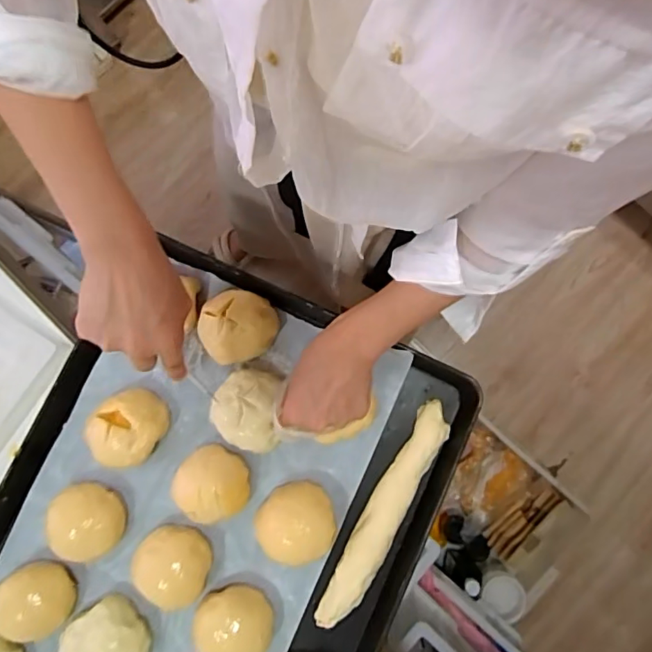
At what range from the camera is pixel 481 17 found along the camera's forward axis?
0.546ft

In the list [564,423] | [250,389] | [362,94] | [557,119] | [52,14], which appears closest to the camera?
[557,119]

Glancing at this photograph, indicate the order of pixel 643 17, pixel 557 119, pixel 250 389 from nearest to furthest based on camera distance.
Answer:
pixel 643 17 < pixel 557 119 < pixel 250 389

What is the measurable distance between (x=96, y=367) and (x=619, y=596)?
1.345 metres

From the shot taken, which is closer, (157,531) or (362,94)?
(362,94)

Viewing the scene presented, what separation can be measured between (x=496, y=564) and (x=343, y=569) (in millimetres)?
890

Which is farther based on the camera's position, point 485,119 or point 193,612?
point 193,612

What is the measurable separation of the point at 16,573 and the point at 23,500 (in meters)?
0.067

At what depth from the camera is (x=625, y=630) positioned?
1262 millimetres

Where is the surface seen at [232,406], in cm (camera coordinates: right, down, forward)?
(-9.0, 7.8, 52.2)

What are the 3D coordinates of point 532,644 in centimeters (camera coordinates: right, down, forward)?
(50.5, 77.0, 126.3)

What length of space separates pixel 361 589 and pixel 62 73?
1.621 feet

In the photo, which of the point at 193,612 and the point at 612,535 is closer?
the point at 193,612

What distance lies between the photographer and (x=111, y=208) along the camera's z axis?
367mm

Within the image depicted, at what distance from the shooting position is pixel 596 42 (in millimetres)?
160

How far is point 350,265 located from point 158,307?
0.245 m

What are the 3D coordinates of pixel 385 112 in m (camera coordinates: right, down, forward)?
(0.029, -0.102, 0.240)

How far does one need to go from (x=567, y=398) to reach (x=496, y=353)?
0.225m

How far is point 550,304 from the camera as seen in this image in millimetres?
1334

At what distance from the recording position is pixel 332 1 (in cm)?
20.0

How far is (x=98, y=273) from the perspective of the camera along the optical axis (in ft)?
1.249

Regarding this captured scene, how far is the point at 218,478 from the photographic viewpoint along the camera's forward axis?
51.7cm

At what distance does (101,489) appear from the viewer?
538 millimetres
